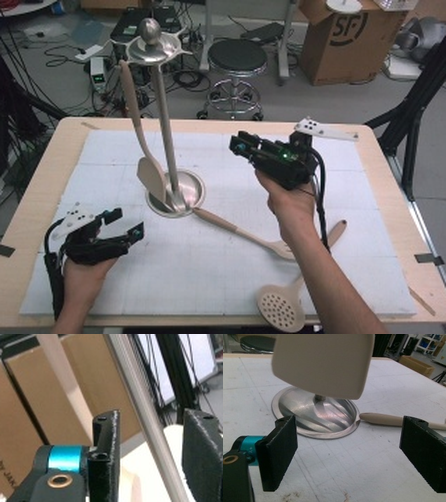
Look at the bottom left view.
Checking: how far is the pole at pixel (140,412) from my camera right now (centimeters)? It's roughly 25.7 centimeters from the lens.
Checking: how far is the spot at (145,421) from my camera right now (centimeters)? It's roughly 26.0 centimeters from the lens.
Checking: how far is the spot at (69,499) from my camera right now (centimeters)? It's roughly 6.1 centimeters from the lens.
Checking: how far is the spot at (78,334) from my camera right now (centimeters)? It's roughly 197.7 centimeters from the lens.
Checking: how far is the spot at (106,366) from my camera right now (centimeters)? It's roughly 208.2 centimeters from the lens.
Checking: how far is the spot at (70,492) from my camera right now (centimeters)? It's roughly 6.4 centimeters from the lens.
